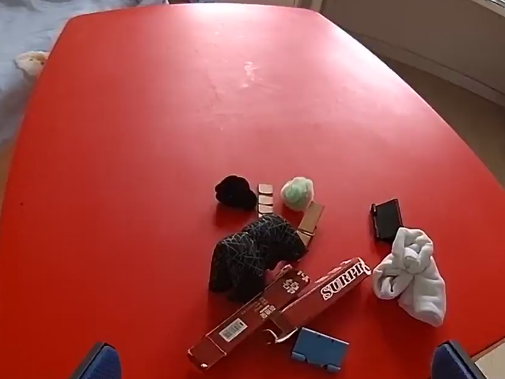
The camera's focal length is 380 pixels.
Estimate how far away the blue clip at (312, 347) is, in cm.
23.6
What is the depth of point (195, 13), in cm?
58.9
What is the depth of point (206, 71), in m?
0.44
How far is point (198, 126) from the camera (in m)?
0.36
